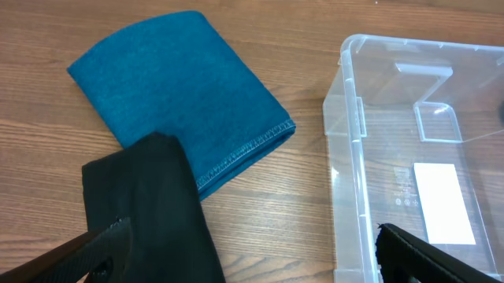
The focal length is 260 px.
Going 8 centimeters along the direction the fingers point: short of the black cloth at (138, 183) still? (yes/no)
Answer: yes
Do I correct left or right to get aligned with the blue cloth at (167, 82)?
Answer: left
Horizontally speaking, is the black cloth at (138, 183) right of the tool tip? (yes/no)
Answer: no
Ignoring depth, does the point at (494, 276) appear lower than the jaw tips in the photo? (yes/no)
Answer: yes
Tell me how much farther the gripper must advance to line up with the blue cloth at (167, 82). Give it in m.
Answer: 0.31
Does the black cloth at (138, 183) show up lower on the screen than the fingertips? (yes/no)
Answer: no
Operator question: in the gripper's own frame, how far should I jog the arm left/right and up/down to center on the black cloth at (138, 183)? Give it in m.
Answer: 0.14 to the left / 0.11 down
